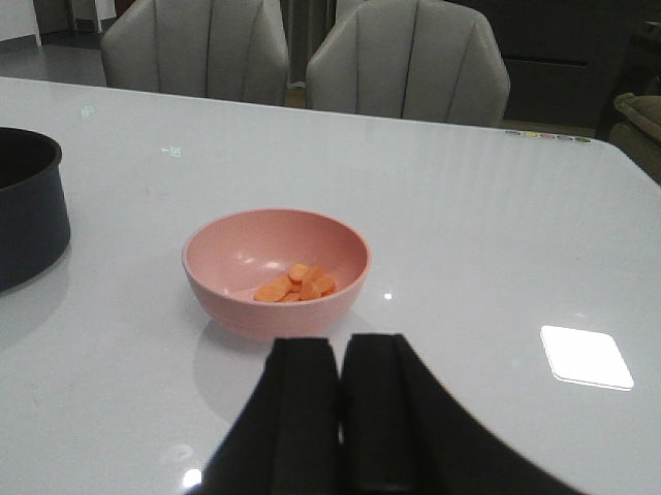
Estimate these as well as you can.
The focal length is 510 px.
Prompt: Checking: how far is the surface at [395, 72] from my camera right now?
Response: 1253 mm

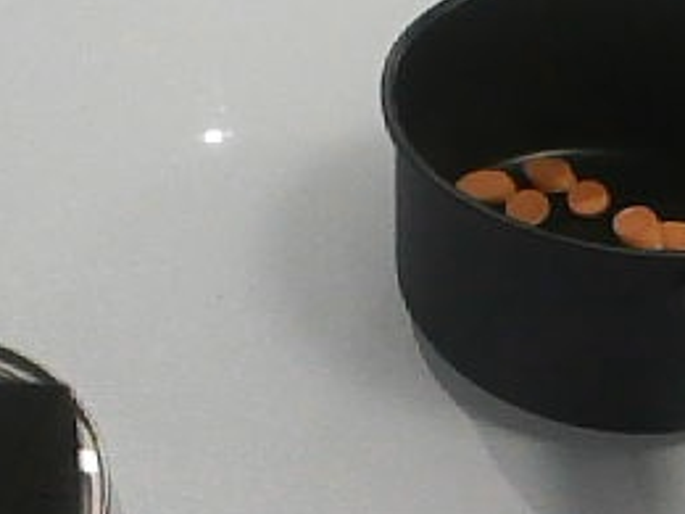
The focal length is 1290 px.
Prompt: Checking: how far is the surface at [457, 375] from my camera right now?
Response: 438 mm

